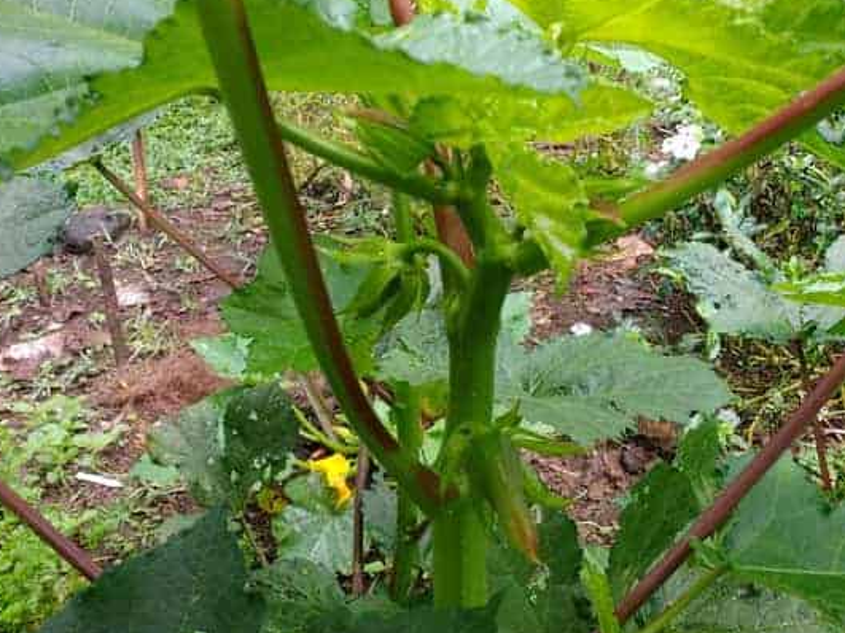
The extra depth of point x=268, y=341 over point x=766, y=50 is 25.4 centimeters.
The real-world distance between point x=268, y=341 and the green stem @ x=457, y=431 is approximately 20.9 centimeters.
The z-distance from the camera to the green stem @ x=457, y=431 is 55.4 centimeters.
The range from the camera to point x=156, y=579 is 62.7 centimeters.
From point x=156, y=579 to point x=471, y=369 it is 16.8 centimeters.
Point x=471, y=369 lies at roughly 56.9 centimeters from the camera.
